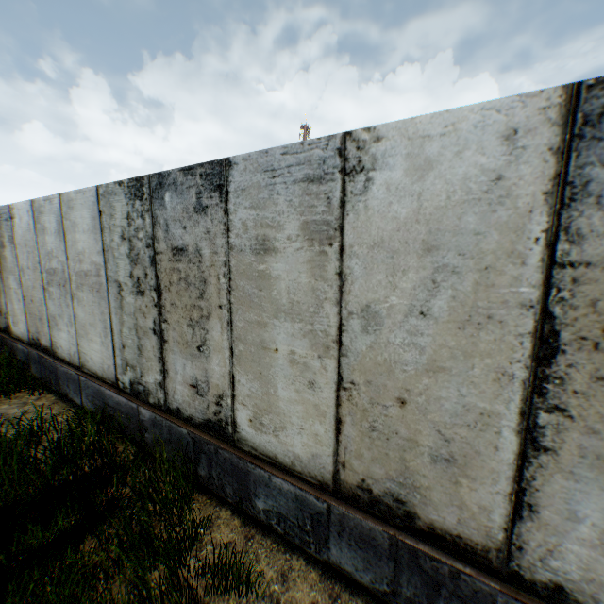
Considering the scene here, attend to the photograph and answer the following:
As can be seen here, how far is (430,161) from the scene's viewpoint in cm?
188

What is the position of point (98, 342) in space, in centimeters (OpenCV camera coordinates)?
(-319, 63, 474)

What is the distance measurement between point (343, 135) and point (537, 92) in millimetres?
1105

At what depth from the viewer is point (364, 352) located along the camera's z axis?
230cm

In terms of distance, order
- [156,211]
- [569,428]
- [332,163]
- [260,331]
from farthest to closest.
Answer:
[156,211], [260,331], [332,163], [569,428]

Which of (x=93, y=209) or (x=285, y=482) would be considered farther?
(x=93, y=209)

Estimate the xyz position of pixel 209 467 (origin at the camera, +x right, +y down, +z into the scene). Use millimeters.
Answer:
(-1077, 1938, 3533)

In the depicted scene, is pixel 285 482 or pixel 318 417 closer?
pixel 318 417

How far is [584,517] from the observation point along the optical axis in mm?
1710

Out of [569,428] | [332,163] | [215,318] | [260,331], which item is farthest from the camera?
[215,318]

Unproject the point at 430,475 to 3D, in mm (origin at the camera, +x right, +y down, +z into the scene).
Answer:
(920, 1236, 2156)

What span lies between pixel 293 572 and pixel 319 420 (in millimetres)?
1536

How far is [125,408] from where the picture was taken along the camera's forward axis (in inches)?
176

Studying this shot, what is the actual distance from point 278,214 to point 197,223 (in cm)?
105

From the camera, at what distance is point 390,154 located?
2.00 m

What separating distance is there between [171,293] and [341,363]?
223 centimetres

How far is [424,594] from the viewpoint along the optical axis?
227 centimetres

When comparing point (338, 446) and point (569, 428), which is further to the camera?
point (338, 446)

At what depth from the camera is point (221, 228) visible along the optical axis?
295 centimetres

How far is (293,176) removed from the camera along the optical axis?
95.7 inches

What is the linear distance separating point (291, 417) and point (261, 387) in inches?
15.9

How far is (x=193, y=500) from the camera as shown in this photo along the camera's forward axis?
3.62 m

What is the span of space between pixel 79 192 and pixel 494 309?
535cm
